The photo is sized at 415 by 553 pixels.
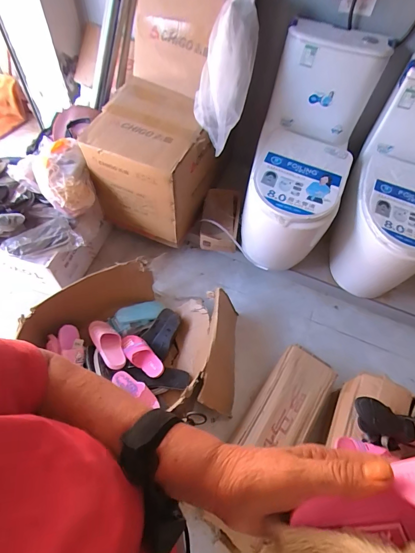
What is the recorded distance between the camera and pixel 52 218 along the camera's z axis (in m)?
1.26

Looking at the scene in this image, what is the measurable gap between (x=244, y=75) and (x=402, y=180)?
741mm

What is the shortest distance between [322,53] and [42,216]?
1.26 m

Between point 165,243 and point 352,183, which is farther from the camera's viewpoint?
point 165,243

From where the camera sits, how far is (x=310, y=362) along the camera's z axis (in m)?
1.23

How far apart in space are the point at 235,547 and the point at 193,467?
1.09 m

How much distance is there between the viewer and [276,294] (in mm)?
1552

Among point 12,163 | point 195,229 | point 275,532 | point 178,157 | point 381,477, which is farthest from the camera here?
point 195,229

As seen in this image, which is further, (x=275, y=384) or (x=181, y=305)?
(x=181, y=305)

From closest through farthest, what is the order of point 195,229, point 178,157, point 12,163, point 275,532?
point 275,532
point 178,157
point 12,163
point 195,229

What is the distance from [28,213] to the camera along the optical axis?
126.1 centimetres

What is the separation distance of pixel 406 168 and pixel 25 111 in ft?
6.33

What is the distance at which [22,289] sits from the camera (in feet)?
4.71

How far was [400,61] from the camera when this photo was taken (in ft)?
4.16

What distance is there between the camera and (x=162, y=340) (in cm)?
134.1

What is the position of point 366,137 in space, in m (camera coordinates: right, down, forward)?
(0.743, -0.649, 1.471)

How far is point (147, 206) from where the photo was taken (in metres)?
1.33

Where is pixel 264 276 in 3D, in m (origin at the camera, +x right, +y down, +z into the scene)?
(0.284, 0.001, 1.567)

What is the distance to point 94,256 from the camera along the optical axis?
4.951ft

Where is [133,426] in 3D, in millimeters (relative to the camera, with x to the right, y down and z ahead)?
(-62, 125, 264)

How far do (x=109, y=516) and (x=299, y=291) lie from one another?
1487 millimetres

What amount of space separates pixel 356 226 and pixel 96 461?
1.20 meters

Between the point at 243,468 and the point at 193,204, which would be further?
the point at 193,204
